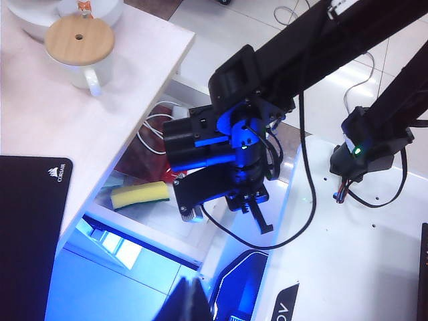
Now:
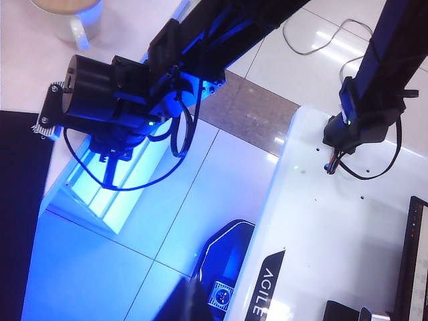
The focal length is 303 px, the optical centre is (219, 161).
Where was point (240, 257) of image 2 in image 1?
[255, 289]
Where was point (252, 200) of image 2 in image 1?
hidden
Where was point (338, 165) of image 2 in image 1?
[347, 194]
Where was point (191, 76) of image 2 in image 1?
moved
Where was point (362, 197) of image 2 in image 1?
[373, 225]
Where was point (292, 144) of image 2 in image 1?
[299, 175]
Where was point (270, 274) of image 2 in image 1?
[285, 309]
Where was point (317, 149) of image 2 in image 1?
[325, 178]
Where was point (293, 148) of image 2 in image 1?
[301, 179]
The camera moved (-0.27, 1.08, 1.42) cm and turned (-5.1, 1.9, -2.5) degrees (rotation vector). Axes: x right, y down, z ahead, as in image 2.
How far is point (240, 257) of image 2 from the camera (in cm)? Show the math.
Same point in image 1: (255, 289)
Lens distortion: small
Corrected for the turn = (255, 289) rotated by (5.1, -1.9, 2.5) degrees = (239, 259)
Disparity in y = 259 - 257 = 2 px, too small to triangulate
Depth by eye ≈ 107.7 cm
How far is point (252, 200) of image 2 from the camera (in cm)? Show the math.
Same point in image 1: hidden, so can't triangulate
Depth by eye ≈ 124.5 cm
